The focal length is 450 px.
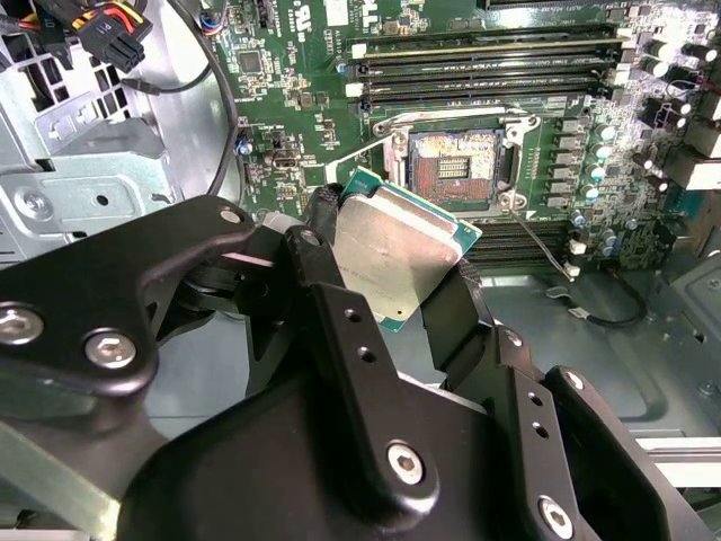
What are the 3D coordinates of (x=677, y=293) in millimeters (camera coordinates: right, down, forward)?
(204, 17, 282)

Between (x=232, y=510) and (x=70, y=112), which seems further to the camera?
(x=70, y=112)

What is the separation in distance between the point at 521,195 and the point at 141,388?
0.288 meters

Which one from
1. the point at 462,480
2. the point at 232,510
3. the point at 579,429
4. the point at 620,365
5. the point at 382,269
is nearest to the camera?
the point at 232,510

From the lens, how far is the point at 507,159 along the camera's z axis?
0.951 ft

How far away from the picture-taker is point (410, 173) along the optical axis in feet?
0.968

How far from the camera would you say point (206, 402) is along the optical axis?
0.862 ft

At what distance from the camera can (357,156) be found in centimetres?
29.3

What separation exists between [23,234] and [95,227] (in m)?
0.042

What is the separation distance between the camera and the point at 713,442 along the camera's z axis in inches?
8.72

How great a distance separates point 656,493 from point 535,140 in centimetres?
24.0

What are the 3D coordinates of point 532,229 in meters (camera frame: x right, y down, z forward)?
(0.125, -0.027, 0.320)

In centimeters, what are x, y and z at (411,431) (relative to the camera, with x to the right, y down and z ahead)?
(0.8, 2.6, 7.0)

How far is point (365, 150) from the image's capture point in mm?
289

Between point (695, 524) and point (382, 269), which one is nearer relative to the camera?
point (695, 524)

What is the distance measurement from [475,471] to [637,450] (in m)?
0.042

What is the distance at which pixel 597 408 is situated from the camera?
4.05 inches

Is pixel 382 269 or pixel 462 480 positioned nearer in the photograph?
pixel 462 480

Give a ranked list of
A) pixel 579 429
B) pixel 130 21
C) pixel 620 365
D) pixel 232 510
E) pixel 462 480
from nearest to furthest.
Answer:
pixel 232 510, pixel 462 480, pixel 579 429, pixel 130 21, pixel 620 365

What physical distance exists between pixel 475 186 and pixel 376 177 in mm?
178

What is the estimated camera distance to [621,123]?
0.275 m

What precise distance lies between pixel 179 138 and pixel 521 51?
0.220 m

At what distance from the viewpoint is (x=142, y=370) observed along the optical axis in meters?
0.064
